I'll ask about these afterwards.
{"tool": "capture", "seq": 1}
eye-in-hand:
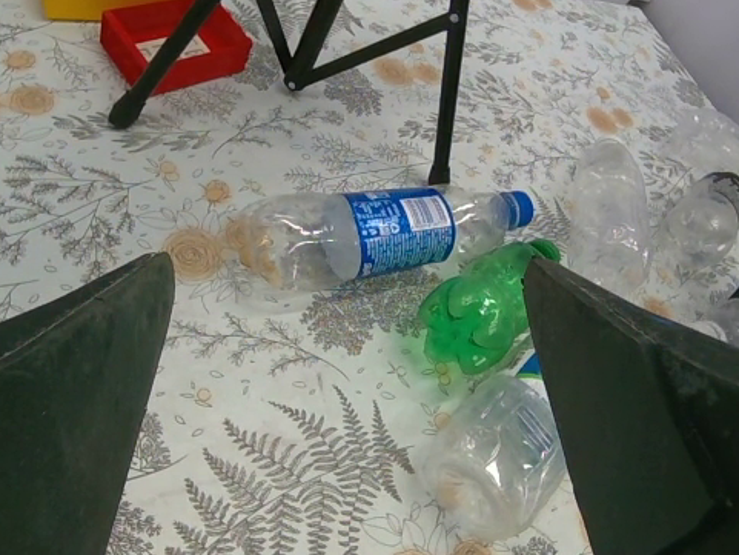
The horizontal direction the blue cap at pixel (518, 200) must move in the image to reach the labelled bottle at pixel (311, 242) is left.
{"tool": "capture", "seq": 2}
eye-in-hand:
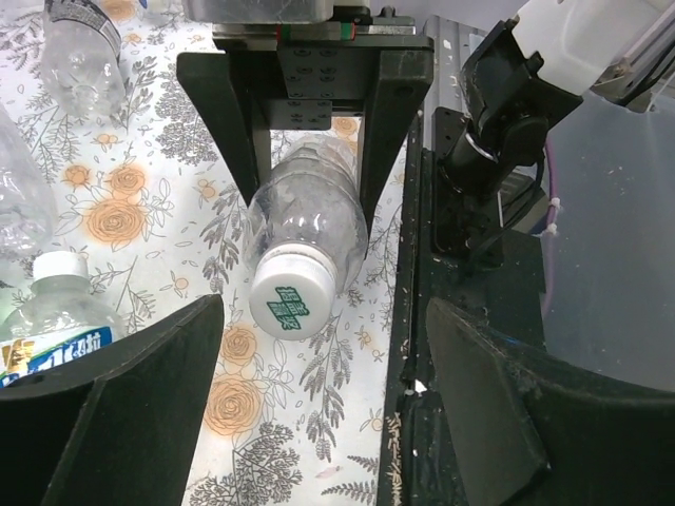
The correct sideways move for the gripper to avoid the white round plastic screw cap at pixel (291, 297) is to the right.
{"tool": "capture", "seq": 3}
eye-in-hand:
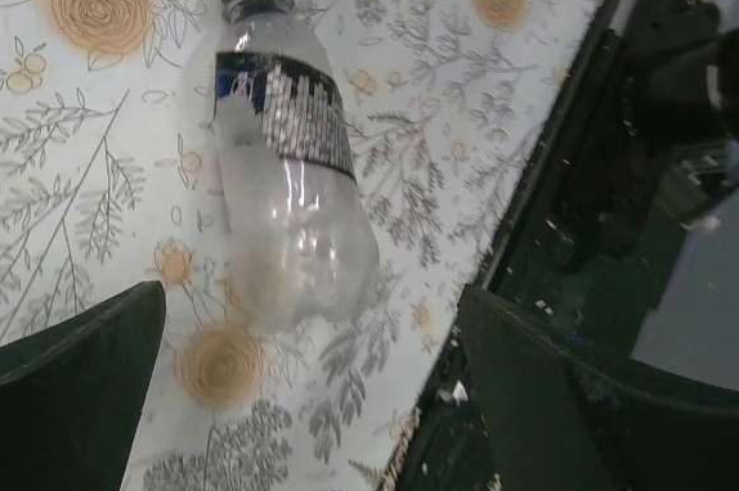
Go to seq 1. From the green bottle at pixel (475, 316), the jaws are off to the left as seen in the photo.
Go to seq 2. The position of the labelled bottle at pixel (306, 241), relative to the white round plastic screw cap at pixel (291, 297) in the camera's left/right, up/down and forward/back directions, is 0.2 inches right, 0.8 inches up and 0.8 inches forward.
